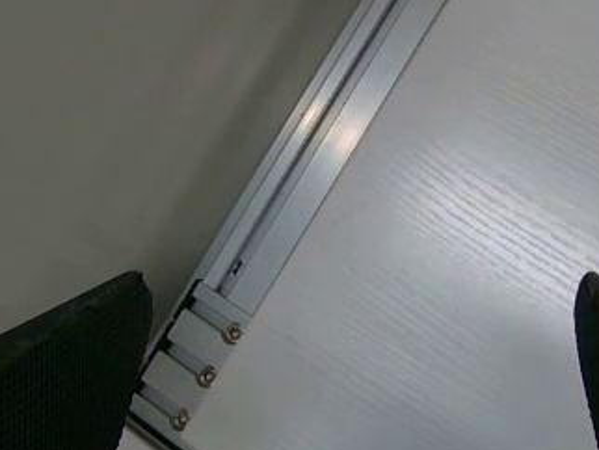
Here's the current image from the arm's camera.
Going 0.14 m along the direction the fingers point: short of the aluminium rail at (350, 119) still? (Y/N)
Y.
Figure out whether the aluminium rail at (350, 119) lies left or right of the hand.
That's left.
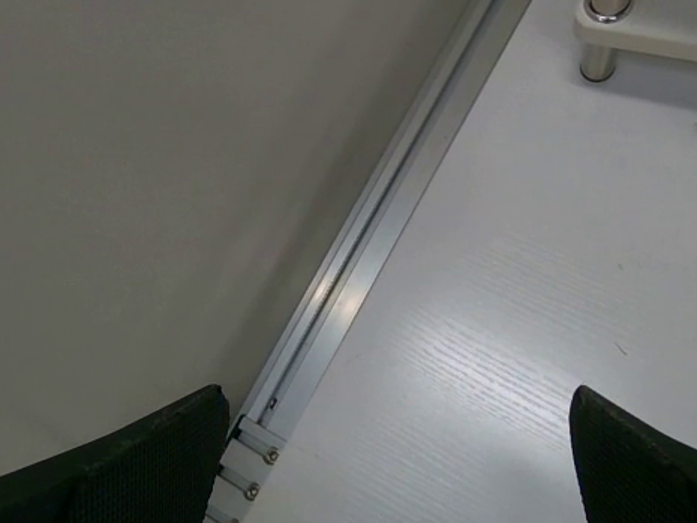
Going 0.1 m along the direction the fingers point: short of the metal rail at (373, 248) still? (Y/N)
Y.
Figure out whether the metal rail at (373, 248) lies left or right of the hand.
That's left.
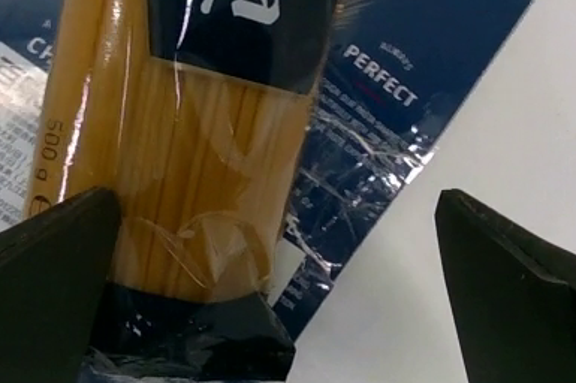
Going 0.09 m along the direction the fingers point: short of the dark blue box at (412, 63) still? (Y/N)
N.
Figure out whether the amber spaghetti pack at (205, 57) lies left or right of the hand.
That's left.
